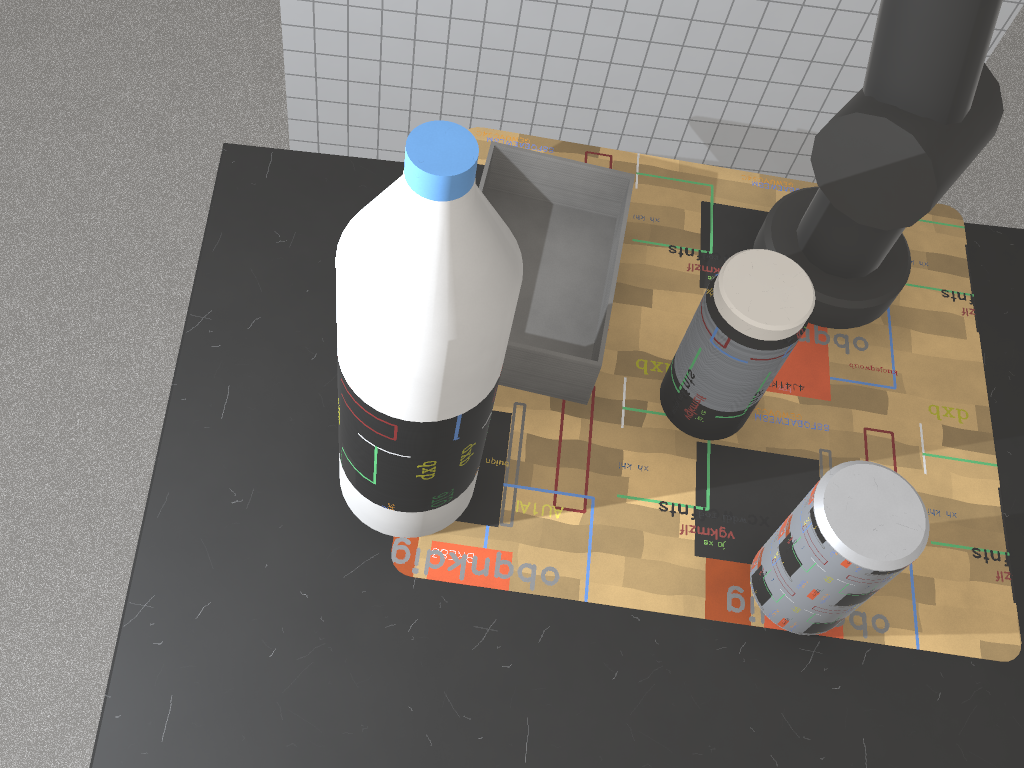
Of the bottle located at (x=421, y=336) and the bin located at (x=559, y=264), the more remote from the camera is the bin.
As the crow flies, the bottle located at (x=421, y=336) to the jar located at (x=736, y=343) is 235 mm.
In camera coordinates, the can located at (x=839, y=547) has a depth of 598 mm.
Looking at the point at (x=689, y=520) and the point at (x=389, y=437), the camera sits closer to the point at (x=389, y=437).
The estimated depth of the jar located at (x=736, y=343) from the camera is 655 mm.
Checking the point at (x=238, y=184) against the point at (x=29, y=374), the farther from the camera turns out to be the point at (x=29, y=374).
